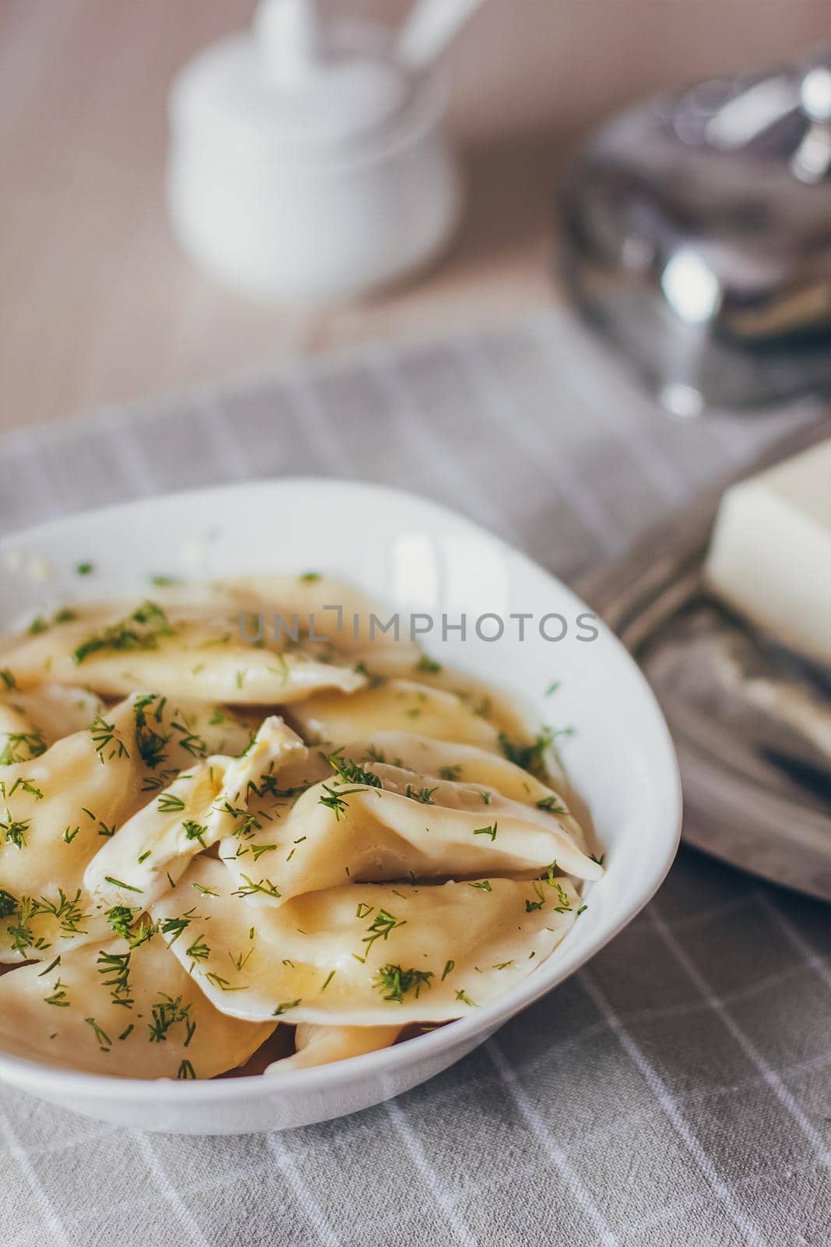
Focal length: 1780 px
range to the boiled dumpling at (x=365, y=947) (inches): 14.1
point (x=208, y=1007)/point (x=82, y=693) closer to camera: point (x=208, y=1007)
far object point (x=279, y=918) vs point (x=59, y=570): point (x=59, y=570)
